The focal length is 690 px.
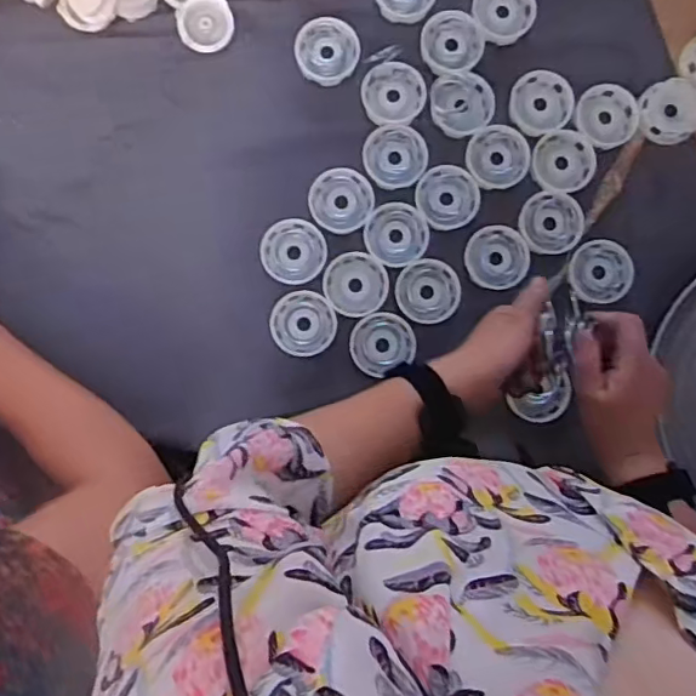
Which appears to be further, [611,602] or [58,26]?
[58,26]

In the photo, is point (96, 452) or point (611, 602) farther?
point (96, 452)

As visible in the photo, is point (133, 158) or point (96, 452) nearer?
point (96, 452)

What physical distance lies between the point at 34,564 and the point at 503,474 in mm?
317

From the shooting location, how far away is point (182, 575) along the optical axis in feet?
0.975

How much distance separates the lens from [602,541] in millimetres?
337

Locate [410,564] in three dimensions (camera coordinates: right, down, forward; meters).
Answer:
(0.026, 0.090, 0.284)

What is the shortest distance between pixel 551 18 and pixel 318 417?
1.559 ft

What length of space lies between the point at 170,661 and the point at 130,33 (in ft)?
1.960

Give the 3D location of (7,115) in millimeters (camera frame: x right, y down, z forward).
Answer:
(-322, -220, 650)

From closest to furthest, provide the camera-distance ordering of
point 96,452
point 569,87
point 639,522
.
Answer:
point 639,522 < point 96,452 < point 569,87

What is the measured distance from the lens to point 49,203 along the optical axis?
0.654 meters

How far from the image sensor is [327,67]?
654 mm

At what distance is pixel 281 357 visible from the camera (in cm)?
65.1

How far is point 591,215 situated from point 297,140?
11.29 inches

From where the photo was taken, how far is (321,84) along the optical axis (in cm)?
65.8

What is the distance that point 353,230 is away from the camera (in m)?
0.655

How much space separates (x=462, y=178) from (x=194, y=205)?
0.851 ft

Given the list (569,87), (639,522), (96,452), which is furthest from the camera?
(569,87)

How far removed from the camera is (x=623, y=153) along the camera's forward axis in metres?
0.644

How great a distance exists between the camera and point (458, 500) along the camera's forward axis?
332mm

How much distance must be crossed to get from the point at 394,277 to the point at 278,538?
36.6 centimetres

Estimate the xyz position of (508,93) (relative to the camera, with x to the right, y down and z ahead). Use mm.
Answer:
(152, -241, 652)
